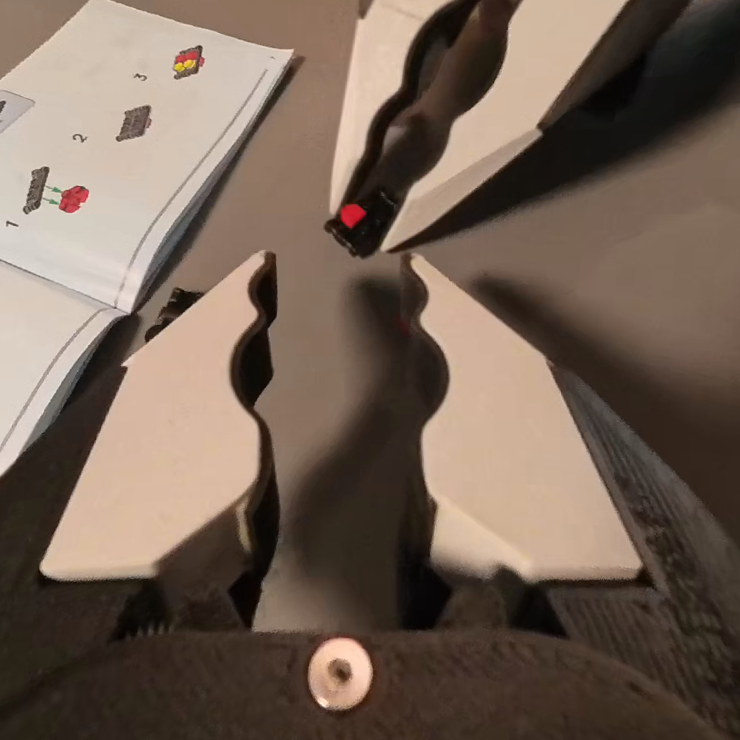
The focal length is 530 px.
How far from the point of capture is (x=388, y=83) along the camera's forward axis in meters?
0.162

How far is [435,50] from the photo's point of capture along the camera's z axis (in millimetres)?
189

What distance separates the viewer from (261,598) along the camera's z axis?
0.510 ft

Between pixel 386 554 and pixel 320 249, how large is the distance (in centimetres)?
10.5

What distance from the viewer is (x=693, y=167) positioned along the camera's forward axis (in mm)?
212

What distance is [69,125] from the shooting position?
0.636ft

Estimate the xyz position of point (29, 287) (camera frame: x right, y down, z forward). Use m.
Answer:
(-0.116, -0.029, 0.172)

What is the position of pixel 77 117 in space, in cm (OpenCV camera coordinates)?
(-11.7, -10.1, 19.6)

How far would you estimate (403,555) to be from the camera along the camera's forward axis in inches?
6.34

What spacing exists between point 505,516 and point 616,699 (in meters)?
0.023

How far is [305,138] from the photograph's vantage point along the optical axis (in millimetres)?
207

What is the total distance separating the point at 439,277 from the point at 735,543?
125mm

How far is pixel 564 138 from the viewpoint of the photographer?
0.214 meters

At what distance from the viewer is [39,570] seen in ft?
0.209

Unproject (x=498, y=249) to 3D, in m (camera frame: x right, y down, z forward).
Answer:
(0.047, -0.046, 0.195)
